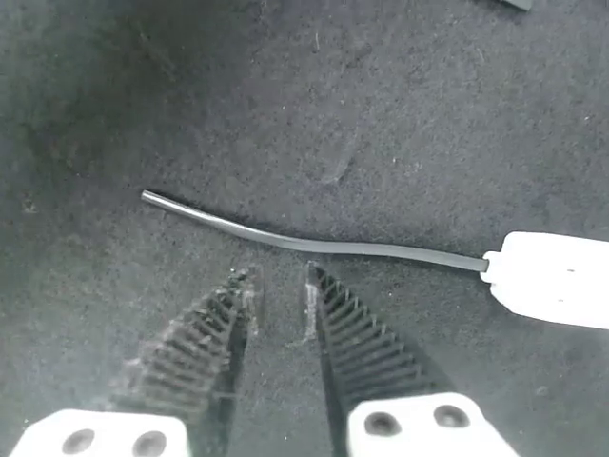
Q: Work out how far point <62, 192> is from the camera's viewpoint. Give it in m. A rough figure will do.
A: 0.16 metres
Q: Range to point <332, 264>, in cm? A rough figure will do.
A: 17 centimetres
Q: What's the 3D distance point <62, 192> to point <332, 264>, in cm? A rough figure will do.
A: 10 centimetres
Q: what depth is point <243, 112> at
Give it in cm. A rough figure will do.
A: 16 centimetres
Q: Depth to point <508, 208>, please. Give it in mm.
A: 164 millimetres
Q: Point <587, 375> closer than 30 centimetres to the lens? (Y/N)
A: Y
